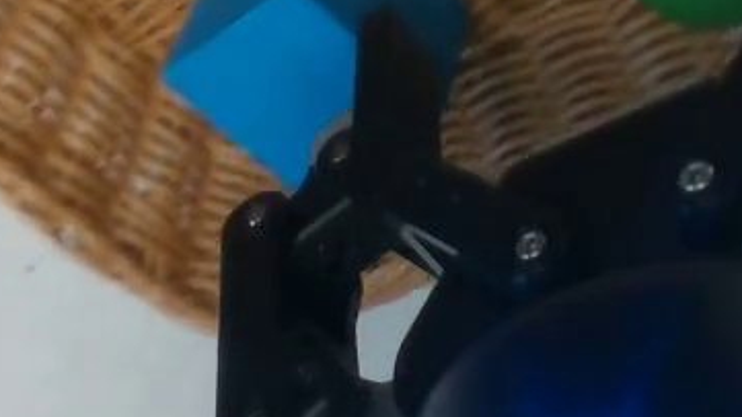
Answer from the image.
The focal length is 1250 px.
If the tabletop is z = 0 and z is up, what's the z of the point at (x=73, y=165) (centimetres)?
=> around 5 centimetres
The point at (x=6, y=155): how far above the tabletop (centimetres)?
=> around 6 centimetres
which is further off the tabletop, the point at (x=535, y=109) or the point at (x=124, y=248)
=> the point at (x=124, y=248)
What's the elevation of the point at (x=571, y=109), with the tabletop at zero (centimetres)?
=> around 3 centimetres
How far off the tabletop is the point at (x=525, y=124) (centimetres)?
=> around 3 centimetres
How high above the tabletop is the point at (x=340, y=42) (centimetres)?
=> around 6 centimetres
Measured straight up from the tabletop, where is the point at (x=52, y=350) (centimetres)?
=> around 0 centimetres
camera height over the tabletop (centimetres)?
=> around 28 centimetres
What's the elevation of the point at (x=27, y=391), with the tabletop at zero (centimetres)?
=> around 0 centimetres
